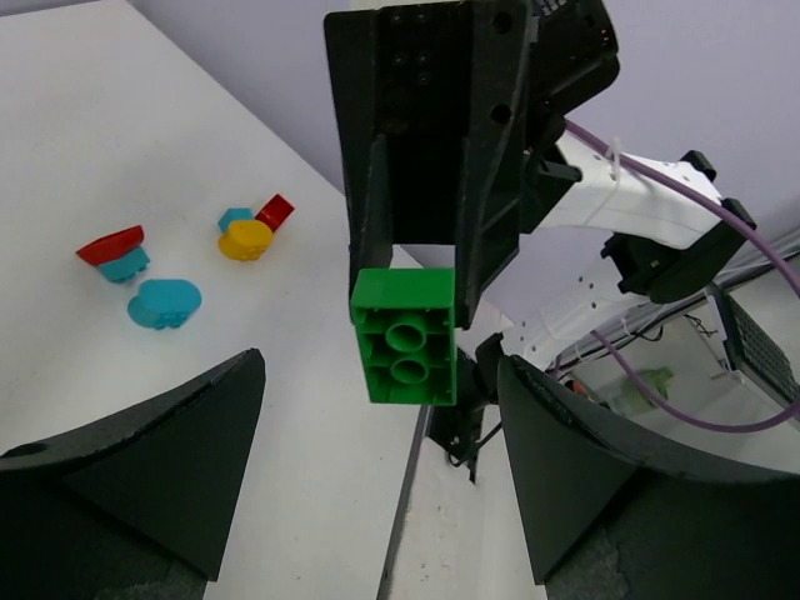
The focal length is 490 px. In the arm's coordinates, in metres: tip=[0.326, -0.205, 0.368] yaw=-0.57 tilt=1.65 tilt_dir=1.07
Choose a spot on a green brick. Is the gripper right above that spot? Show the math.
Green brick: at (403, 338)
Going straight down, the gripper lands at: (73, 598)
Error right in the image ≈ 0.007 m
Error up in the image ≈ 0.012 m
Image right, in the arm's axes = (cos(yaw), sin(yaw)) = (cos(-0.57), sin(-0.57)) = (0.842, -0.540)
Image up, in the arm's axes = (-sin(yaw), cos(yaw)) = (0.540, 0.842)
Move = error right × image right + error up × image up = 0.007 × (0.842, -0.540) + 0.012 × (0.540, 0.842) = (0.012, 0.006) m
New position = tip + move = (0.326, -0.205) + (0.012, 0.006) = (0.338, -0.199) m
Distance to move = √(0.012² + 0.006²) = 0.013 m
Lined up (within 0.02 m)? 0.013 < 0.02, so yes
